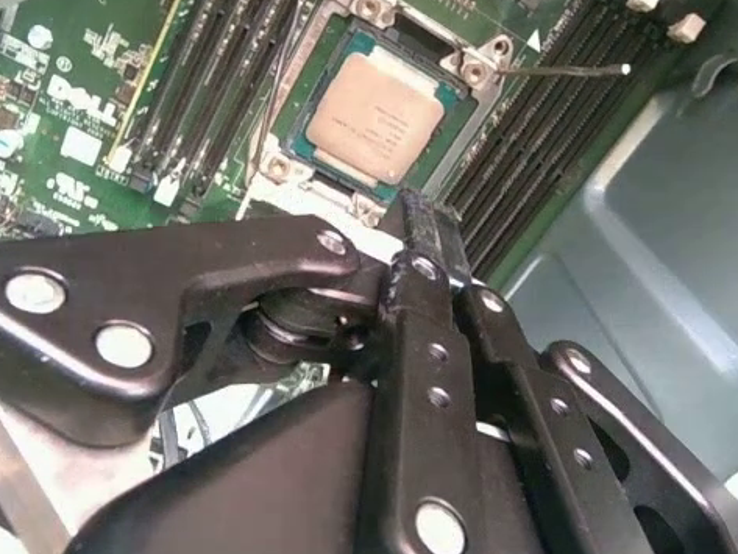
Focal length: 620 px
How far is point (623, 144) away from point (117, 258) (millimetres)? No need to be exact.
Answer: 228mm
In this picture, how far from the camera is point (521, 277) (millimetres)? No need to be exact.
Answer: 278mm
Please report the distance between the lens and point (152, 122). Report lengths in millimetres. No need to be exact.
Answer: 239mm
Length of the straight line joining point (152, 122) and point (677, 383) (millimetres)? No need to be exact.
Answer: 206mm
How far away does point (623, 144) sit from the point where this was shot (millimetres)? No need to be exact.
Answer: 254mm
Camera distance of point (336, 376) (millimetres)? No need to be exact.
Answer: 116mm
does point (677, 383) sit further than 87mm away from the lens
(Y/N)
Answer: Y
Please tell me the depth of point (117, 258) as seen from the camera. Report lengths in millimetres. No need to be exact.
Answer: 81mm
